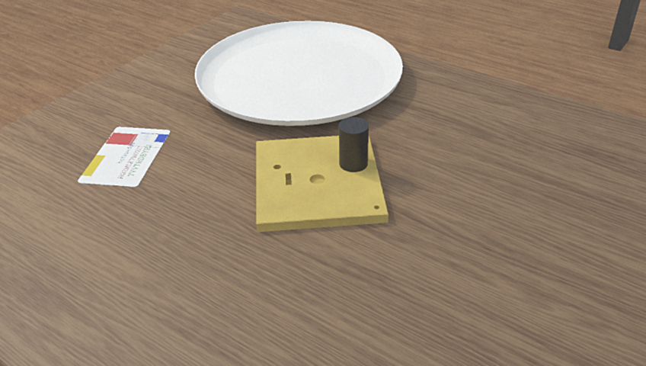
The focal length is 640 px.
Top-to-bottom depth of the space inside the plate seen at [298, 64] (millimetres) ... 14
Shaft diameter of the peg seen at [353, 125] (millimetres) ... 25
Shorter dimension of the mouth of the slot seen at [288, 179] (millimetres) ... 5
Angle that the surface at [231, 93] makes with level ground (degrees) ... 0
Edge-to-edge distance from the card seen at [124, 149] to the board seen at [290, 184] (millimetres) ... 89
